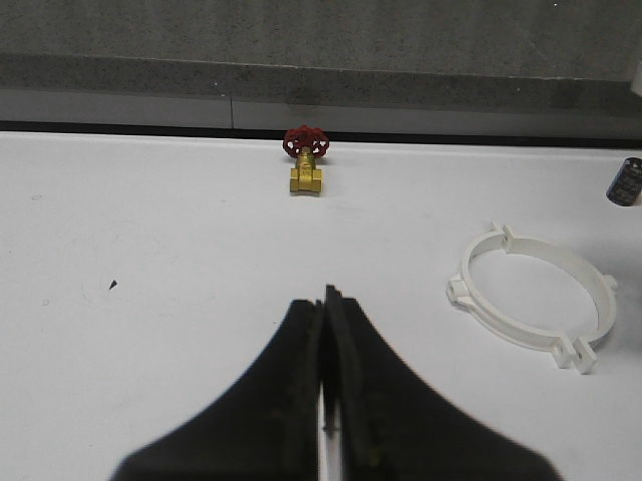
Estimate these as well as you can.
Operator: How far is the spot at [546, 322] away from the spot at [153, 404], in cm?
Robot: 32.1
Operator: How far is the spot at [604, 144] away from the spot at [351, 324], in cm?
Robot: 64.3
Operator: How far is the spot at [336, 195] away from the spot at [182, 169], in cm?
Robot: 17.3
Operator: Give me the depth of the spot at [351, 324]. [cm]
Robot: 10.9
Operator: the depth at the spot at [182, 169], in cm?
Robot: 54.4
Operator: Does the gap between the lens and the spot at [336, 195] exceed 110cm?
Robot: nope
